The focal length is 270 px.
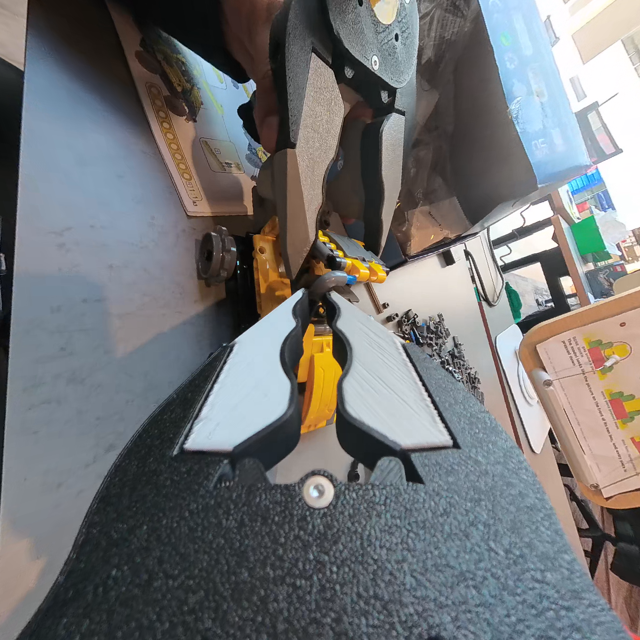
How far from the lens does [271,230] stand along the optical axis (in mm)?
171

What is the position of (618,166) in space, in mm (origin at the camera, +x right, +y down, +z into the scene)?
(4754, -2436, 4271)

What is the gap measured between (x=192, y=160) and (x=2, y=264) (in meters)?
0.157

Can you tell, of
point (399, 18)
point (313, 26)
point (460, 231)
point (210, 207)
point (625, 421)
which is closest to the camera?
point (313, 26)

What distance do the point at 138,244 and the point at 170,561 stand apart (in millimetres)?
184

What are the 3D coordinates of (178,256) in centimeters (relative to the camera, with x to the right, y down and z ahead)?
(-9.9, -4.4, 18.8)

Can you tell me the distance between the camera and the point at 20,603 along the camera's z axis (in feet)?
0.370

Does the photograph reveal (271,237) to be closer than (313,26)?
No

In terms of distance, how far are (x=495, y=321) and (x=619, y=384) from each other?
0.191 meters

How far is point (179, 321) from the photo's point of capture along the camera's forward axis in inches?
7.03

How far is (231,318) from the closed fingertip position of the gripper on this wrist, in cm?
8.3

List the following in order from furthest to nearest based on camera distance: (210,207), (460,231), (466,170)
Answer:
(460,231) → (466,170) → (210,207)

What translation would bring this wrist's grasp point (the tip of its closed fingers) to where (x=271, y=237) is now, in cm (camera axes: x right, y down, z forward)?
(-3.0, -3.8, 1.8)

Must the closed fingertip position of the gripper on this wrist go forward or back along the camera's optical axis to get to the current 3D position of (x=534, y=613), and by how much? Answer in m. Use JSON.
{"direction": "back", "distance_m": 0.114}

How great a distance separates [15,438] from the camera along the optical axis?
4.85 inches

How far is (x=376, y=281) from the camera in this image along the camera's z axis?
0.174 metres

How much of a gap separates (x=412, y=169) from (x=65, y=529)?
0.388 meters

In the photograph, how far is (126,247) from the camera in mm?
170

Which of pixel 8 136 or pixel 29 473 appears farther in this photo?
pixel 8 136

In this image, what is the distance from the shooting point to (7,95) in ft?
0.779

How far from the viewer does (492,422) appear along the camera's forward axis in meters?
0.070

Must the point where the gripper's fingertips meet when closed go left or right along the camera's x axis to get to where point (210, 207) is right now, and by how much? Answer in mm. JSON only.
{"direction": "left", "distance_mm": 86}

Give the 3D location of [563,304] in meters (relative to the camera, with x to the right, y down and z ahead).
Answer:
(1.305, -0.083, 1.441)

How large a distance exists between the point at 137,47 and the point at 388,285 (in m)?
0.305

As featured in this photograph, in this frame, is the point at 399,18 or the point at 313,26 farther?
the point at 399,18

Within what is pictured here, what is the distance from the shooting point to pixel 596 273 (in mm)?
1375

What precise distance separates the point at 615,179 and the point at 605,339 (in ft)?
20.771
